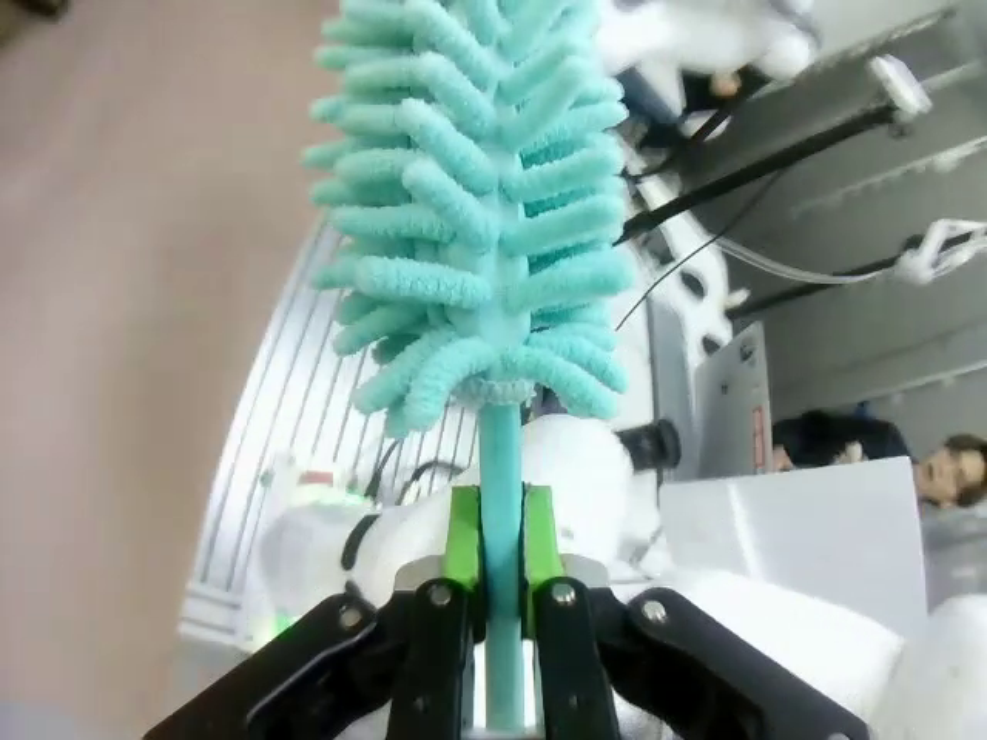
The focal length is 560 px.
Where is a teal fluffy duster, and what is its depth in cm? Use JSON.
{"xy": [471, 202], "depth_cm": 10.0}
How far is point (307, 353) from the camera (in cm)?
69.1
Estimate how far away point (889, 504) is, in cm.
52.7
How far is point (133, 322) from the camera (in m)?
0.411
